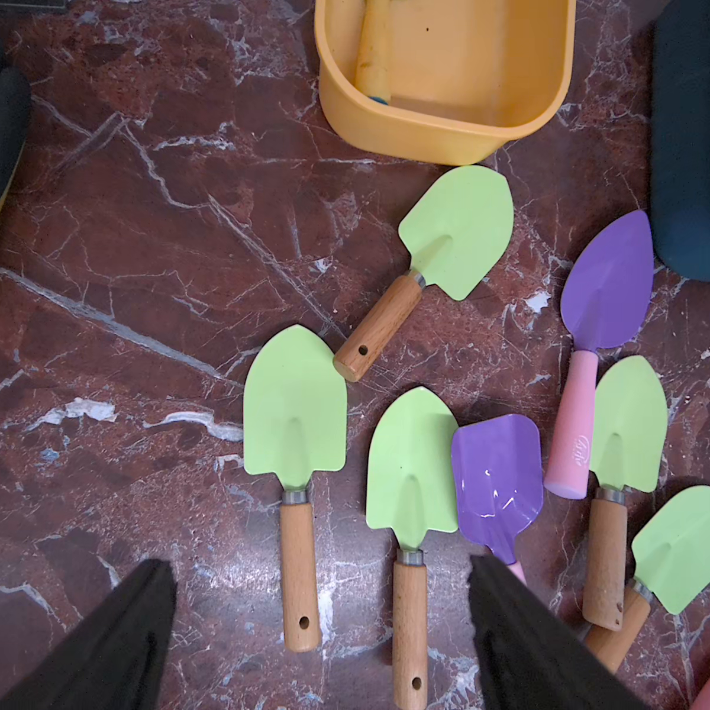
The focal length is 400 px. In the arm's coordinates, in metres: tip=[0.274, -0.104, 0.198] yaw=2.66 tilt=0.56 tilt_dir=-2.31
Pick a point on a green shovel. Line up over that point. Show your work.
Green shovel: pixel (294, 400)
Where the gripper would land: (277, 450)
Error right in the image: about 0.013 m
Error up in the image: about 0.032 m
Image right, in the arm's axes = (cos(yaw), sin(yaw)) = (cos(2.66), sin(2.66)) = (-0.886, 0.463)
Image up, in the arm's axes = (-sin(yaw), cos(yaw)) = (-0.463, -0.886)
Move = error right * image right + error up * image up = 0.013 * (-0.886, 0.463) + 0.032 * (-0.463, -0.886) = (-0.026, -0.022) m
Goal = tip + move = (0.274, -0.104) + (-0.026, -0.022) = (0.248, -0.126) m
Distance to move = sqrt((-0.026)^2 + (-0.022)^2) = 0.034 m
Lined up already (within 0.02 m)? 0.034 >= 0.02, so no
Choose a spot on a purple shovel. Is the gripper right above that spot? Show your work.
Purple shovel: pixel (606, 294)
Where the gripper would land: (277, 450)
Error right in the image: about 0.260 m
Error up in the image: about 0.107 m
Image right, in the arm's axes = (cos(yaw), sin(yaw)) = (cos(2.66), sin(2.66)) = (-0.886, 0.463)
Image up, in the arm's axes = (-sin(yaw), cos(yaw)) = (-0.463, -0.886)
Move = error right * image right + error up * image up = 0.260 * (-0.886, 0.463) + 0.107 * (-0.463, -0.886) = (-0.280, 0.026) m
Goal = tip + move = (0.274, -0.104) + (-0.280, 0.026) = (-0.006, -0.078) m
Distance to move = sqrt((-0.280)^2 + 0.026^2) = 0.281 m
Lined up (within 0.02 m)? 0.281 >= 0.02, so no
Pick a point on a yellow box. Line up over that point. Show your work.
Yellow box: pixel (480, 67)
Where the gripper would land: (277, 450)
Error right in the image: about 0.158 m
Error up in the image: about 0.271 m
Image right, in the arm's axes = (cos(yaw), sin(yaw)) = (cos(2.66), sin(2.66)) = (-0.886, 0.463)
Image up, in the arm's axes = (-sin(yaw), cos(yaw)) = (-0.463, -0.886)
Move = error right * image right + error up * image up = 0.158 * (-0.886, 0.463) + 0.271 * (-0.463, -0.886) = (-0.265, -0.167) m
Goal = tip + move = (0.274, -0.104) + (-0.265, -0.167) = (0.009, -0.271) m
Distance to move = sqrt((-0.265)^2 + (-0.167)^2) = 0.313 m
Lined up already (within 0.02 m)? 0.313 >= 0.02, so no
